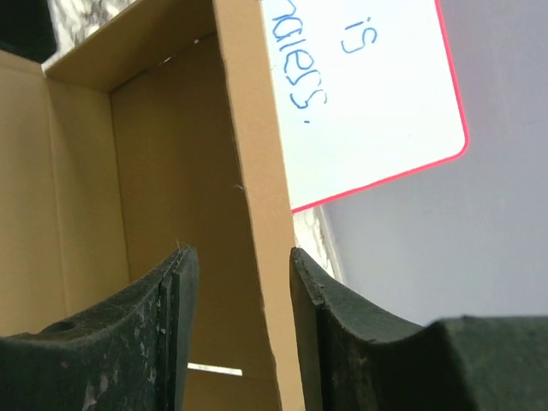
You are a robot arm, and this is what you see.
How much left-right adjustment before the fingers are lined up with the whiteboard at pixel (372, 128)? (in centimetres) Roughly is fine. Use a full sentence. I need to move sideways to line up with the whiteboard at pixel (372, 128), and the move is 16 cm to the right.
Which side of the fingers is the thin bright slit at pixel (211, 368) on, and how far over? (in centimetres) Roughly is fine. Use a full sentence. Taken left-right from the claw, the thin bright slit at pixel (211, 368) is located 3 cm to the left.
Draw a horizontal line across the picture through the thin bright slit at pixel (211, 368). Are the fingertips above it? Yes.
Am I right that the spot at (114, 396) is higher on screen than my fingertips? No.
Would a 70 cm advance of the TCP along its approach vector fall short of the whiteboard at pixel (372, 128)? No.
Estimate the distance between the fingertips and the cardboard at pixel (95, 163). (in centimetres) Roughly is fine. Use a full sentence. The distance from the fingertips to the cardboard at pixel (95, 163) is 24 cm.
